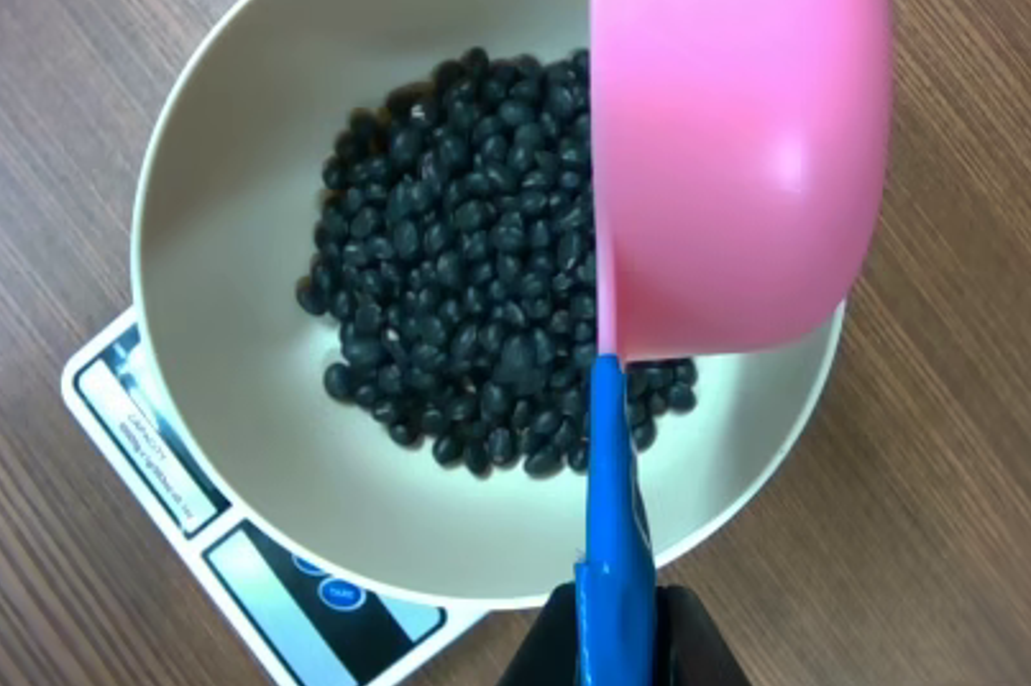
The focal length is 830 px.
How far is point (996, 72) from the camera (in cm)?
30.4
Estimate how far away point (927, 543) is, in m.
0.29
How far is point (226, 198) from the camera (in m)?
0.22
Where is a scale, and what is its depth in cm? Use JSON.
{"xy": [338, 641], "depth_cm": 26.9}
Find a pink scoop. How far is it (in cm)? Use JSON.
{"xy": [743, 11], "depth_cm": 10.4}
